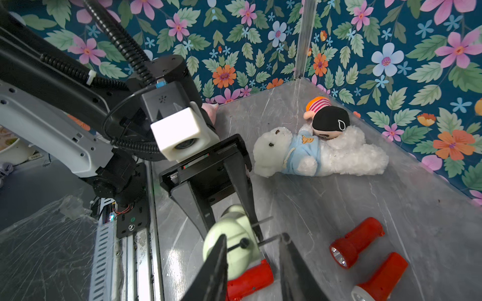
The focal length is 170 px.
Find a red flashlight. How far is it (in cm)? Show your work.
Pixel: (349, 246)
Endpoints: (335, 260), (379, 222)
Apparent size = √((379 - 335)² + (260 - 222)²) = 58 px
True size ≈ 12.4 cm
Distance = focal length × true size / apparent size = 170 × 12.4 / 58 = 36.3 cm
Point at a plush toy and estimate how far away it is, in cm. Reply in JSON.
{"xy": [303, 155], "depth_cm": 39.9}
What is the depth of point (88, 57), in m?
0.469
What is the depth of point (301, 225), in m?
0.397
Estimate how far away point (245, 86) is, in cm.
77.0
